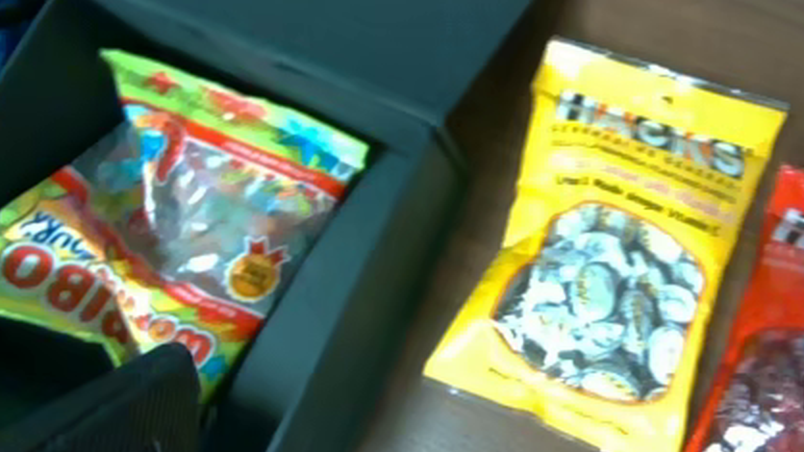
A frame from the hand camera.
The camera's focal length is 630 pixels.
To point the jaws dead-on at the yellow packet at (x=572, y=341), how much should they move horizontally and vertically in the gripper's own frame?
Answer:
right: 3.2 centimetres / down: 10.6 centimetres
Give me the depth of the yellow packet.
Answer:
about 26.1 centimetres
